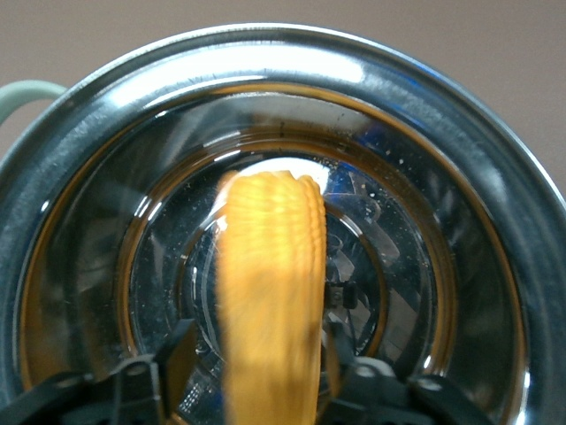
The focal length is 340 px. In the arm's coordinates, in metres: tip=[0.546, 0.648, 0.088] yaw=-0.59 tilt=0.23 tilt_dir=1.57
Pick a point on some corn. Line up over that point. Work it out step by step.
Corn: pixel (271, 239)
Spot straight below the gripper: (262, 338)
Gap right in the image: about 0.006 m
Gap up in the image: about 0.047 m
Image right, in the arm's axes = (cos(yaw), sin(yaw)) = (cos(-0.59), sin(-0.59)) = (0.831, -0.556)
Image up, in the arm's axes = (-sin(yaw), cos(yaw)) = (0.556, 0.831)
Move = gap right * image right + gap up * image up = 0.006 * (0.831, -0.556) + 0.047 * (0.556, 0.831) = (0.031, 0.036) m
Goal = tip + move = (0.546, 0.648) + (0.031, 0.036) = (0.577, 0.684) m
Length of the move = sqrt(0.031^2 + 0.036^2) = 0.048 m
Lined up already (within 0.02 m)? 0.048 >= 0.02, so no
